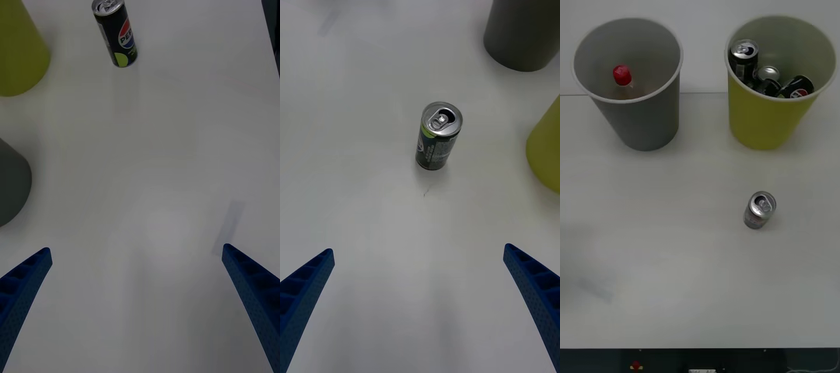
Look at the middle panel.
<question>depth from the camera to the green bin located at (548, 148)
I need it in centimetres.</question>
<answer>34</answer>
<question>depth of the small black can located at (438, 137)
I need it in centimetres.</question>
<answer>28</answer>
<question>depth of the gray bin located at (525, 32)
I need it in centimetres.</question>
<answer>40</answer>
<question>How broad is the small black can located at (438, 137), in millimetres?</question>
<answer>47</answer>
